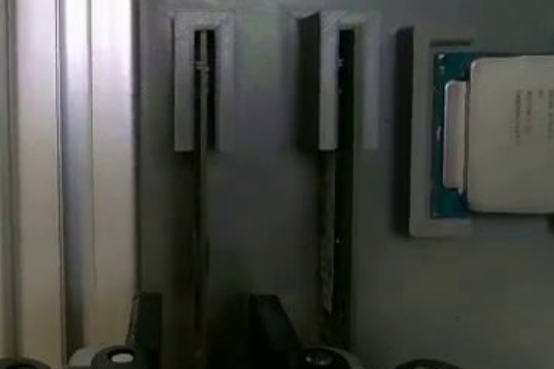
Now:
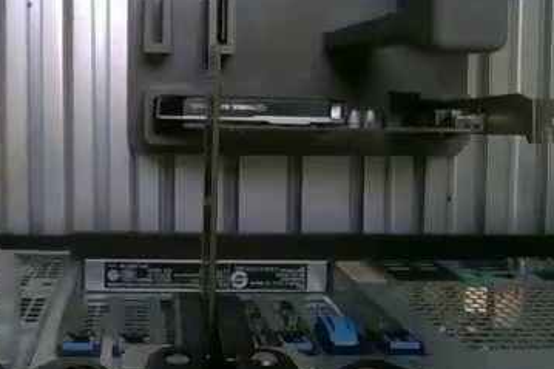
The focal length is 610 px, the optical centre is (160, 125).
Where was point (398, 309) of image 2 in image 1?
out of view
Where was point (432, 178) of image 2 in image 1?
out of view
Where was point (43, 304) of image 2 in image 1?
out of view
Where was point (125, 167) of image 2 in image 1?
out of view
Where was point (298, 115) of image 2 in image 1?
out of view
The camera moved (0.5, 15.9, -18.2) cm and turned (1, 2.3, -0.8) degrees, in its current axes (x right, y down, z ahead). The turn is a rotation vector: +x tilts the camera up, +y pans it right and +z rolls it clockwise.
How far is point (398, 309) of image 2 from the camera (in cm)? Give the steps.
Match in image 1: out of view, so can't triangulate
Depth by eye ≈ 27.5 cm
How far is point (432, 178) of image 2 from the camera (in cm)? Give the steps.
Match in image 1: out of view, so can't triangulate
Depth by eye ≈ 37.7 cm
